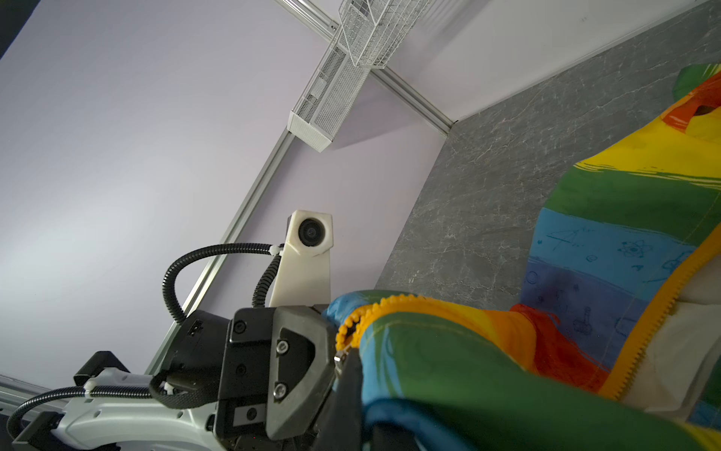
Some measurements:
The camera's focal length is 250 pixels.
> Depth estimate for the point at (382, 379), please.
6.9 centimetres
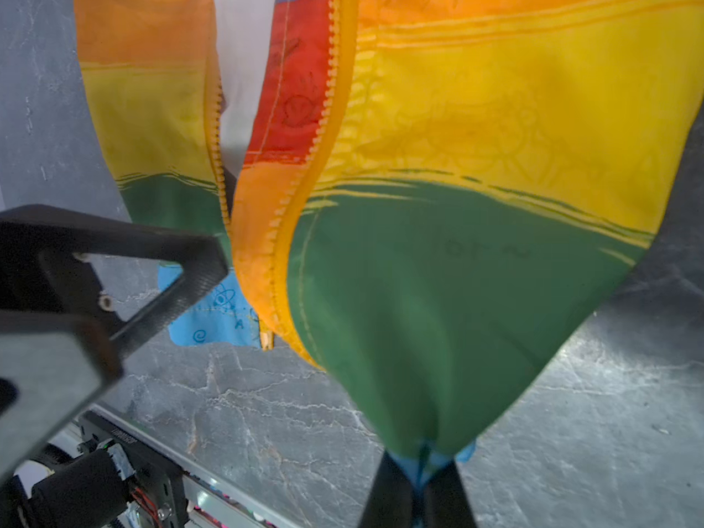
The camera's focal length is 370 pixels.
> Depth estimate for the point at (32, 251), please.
13.9 centimetres
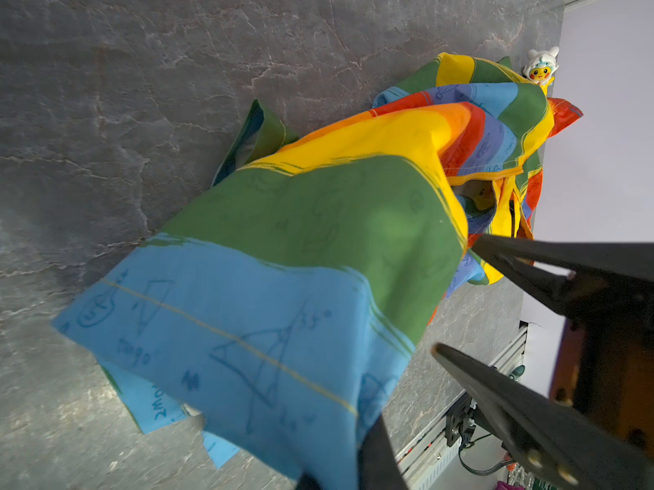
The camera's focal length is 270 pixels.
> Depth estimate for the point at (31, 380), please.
15.1 centimetres
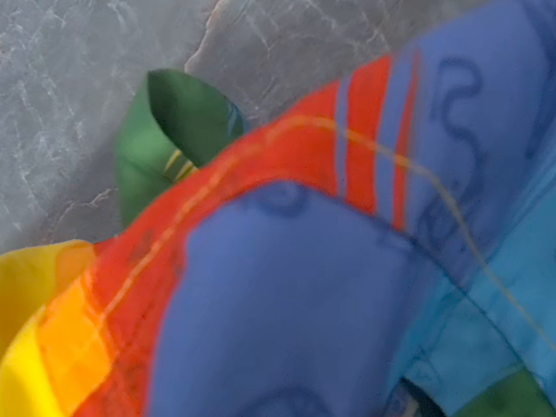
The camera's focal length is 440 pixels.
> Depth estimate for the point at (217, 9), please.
16.2 centimetres
